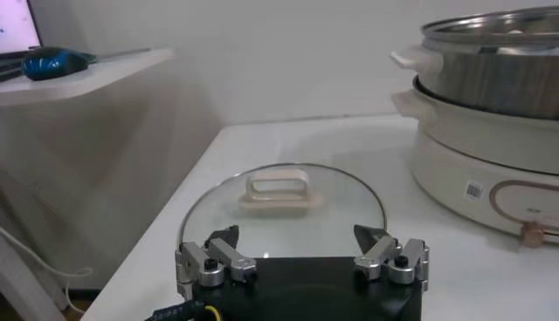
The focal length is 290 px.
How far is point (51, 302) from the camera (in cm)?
95.7
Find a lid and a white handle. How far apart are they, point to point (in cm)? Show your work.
Lid: at (295, 205), depth ≈ 38.6 cm
White handle: at (416, 58), depth ≈ 33.6 cm
Offset in the image plane ≈ 22.8 cm
Depth offset = 38.6 − 33.6 = 5.0 cm
Straight-line distance = √(offset in the image plane² + depth offset²) = √(22.8² + 5.0²) = 23.3 cm
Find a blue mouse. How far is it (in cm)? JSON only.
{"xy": [49, 63], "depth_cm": 38.4}
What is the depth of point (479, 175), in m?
0.324
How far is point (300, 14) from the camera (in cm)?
62.8
